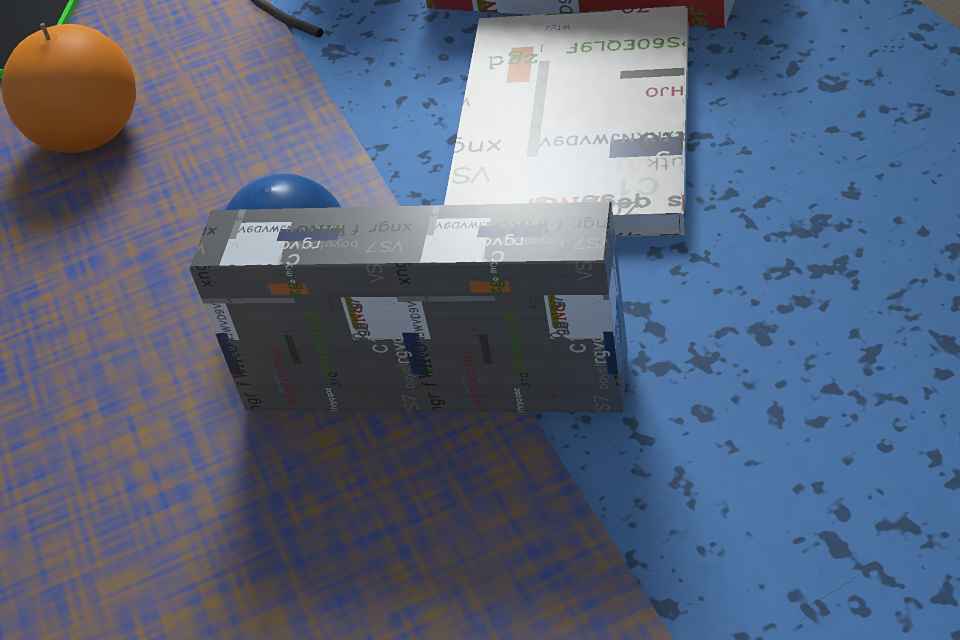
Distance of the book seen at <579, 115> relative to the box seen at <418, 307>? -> Around 21.7 cm, point to point.
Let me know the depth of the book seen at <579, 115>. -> It's 81.1 cm away.
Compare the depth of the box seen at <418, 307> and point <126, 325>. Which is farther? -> Point <126, 325> is the more distant one.
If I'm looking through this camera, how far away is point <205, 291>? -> Estimated at 65.2 cm.
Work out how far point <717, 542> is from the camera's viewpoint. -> Close to 62.0 cm.
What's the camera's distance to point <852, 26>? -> 85.7 cm.
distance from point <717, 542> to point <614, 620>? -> Best guess: 5.8 cm.
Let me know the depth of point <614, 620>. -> I'd estimate 59.9 cm.
